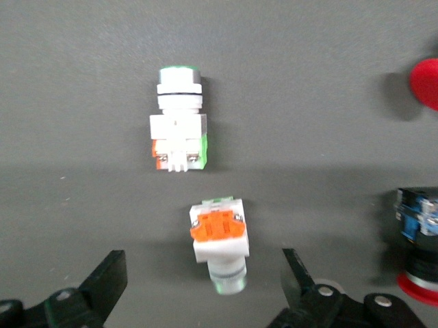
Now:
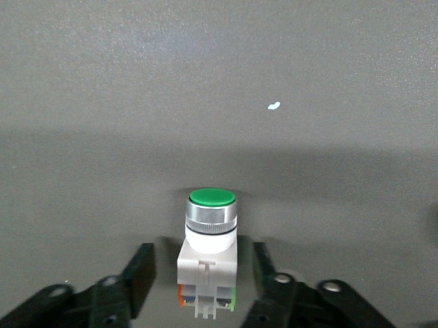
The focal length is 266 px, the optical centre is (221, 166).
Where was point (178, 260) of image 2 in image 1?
[152, 119]
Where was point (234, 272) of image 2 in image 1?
[200, 126]
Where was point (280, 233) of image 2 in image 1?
[246, 115]
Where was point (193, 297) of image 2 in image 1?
[167, 154]
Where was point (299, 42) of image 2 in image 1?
out of view
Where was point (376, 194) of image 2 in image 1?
[325, 71]
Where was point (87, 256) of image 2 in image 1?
[80, 152]
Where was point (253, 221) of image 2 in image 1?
[221, 105]
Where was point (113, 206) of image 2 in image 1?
[100, 101]
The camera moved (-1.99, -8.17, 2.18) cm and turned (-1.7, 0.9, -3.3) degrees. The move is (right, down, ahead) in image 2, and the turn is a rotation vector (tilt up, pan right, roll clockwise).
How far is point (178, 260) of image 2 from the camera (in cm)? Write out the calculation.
In image 1: (152, 119)
Lens distortion: small
With the camera's turn undone = (152, 119) rotated by (1.7, -0.9, 3.3) degrees = (150, 107)
Parallax in y = 107 - 260 = -153 px
Pixels from centre = 107 - 166 = -59 px
Depth = (focal length * move down - pixels from centre * move ahead) / parallax = (266 * (-8.17) - (-59) * 2.18) / (-153) = (-2173.22 - (-128.62)) / (-153) = -2044.6 / (-153) = 13.4 cm
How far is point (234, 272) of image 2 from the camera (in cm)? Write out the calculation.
In image 1: (200, 126)
Lens distortion: small
With the camera's turn undone = (200, 126) rotated by (1.7, -0.9, 3.3) degrees = (198, 117)
Parallax in y = 117 - 272 = -155 px
Pixels from centre = 117 - 166 = -49 px
Depth = (focal length * move down - pixels from centre * move ahead) / parallax = (266 * (-8.17) - (-49) * 2.18) / (-155) = (-2173.22 - (-106.82)) / (-155) = -2066.4 / (-155) = 13.3 cm
